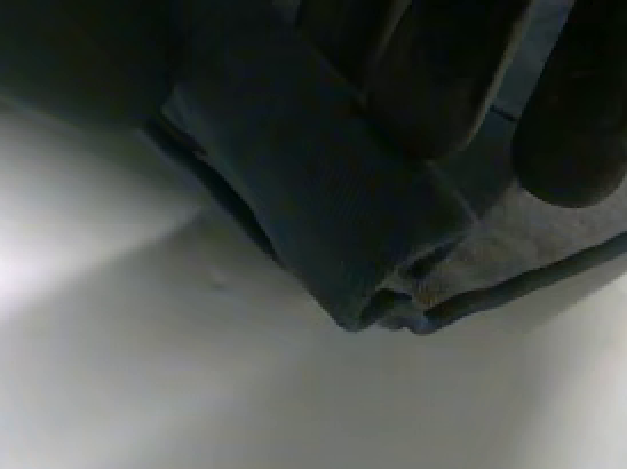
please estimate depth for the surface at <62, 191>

roughly 17.5 cm

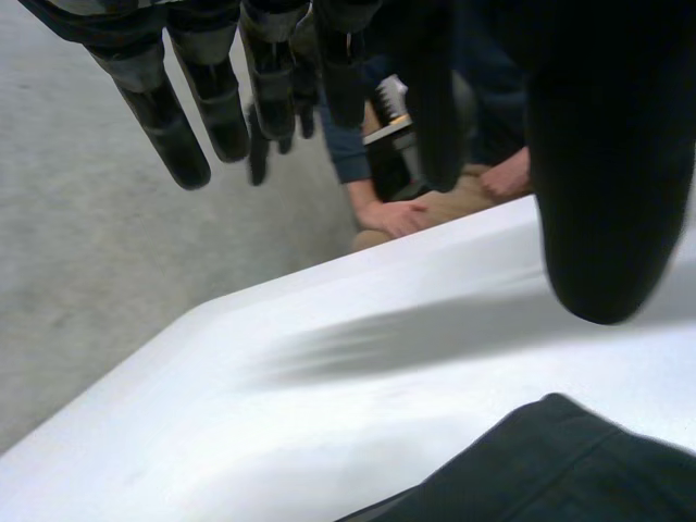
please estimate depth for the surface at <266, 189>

roughly 121.1 cm

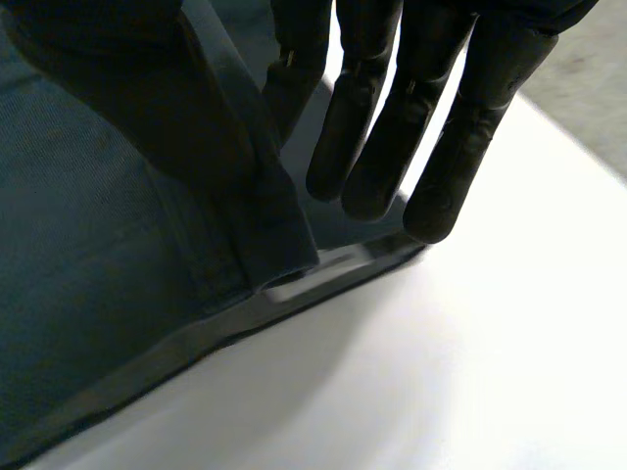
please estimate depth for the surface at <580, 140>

roughly 56.7 cm

